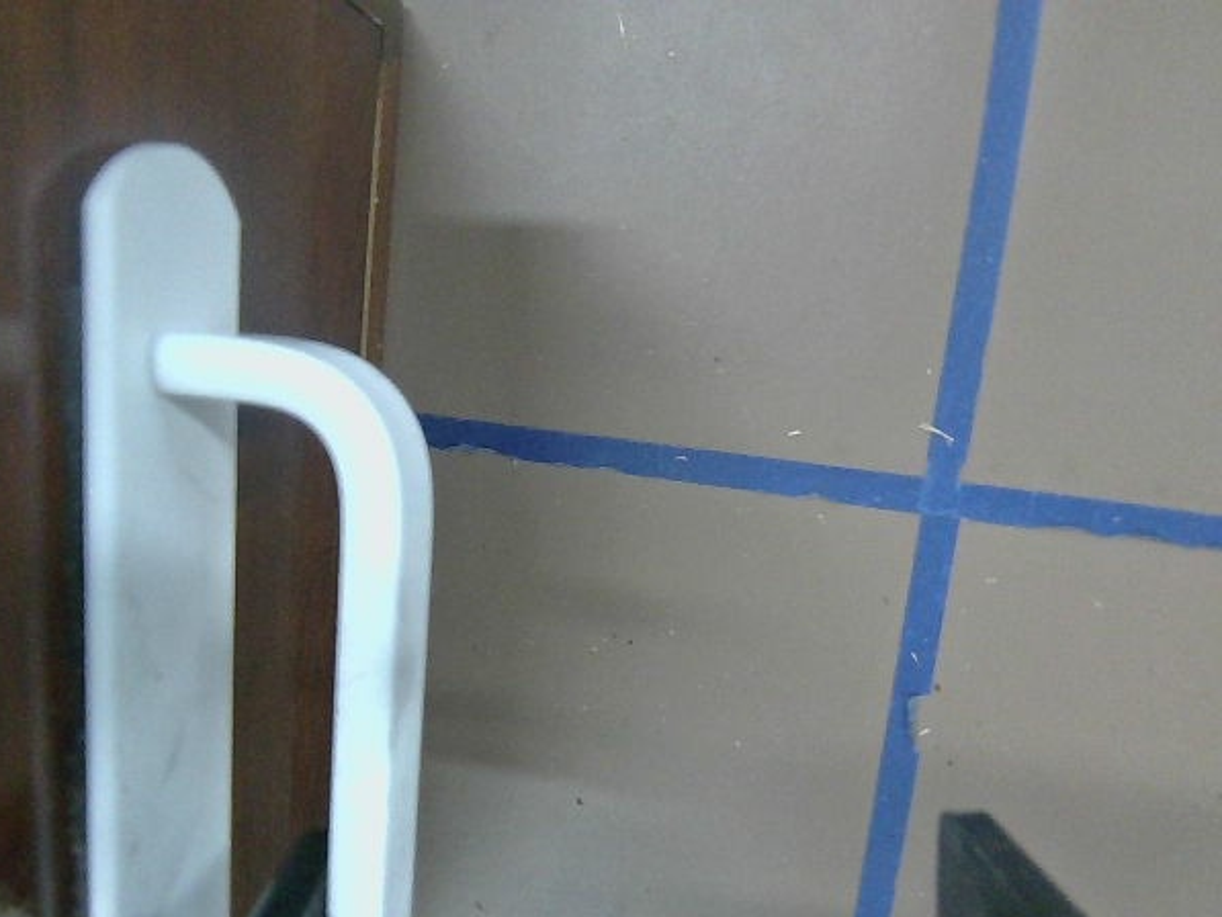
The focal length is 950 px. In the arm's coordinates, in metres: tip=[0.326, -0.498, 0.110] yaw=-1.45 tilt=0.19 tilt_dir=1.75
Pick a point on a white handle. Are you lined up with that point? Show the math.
White handle: pixel (160, 213)
Spot straight below the gripper: (690, 656)
Gap right in the picture: about -0.065 m
Gap up in the picture: about 0.103 m
Picture right, in the arm's axes = (cos(yaw), sin(yaw)) = (cos(-1.45), sin(-1.45)) = (0.121, -0.993)
Picture up, in the arm's axes = (-sin(yaw), cos(yaw)) = (0.993, 0.121)
Move = gap right * picture right + gap up * picture up = -0.065 * (0.121, -0.993) + 0.103 * (0.993, 0.121) = (0.094, 0.077) m
New position = tip + move = (0.326, -0.498) + (0.094, 0.077) = (0.420, -0.421) m
Length of the move = sqrt(0.094^2 + 0.077^2) = 0.122 m
Lined up (within 0.02 m)? 0.122 >= 0.02, so no
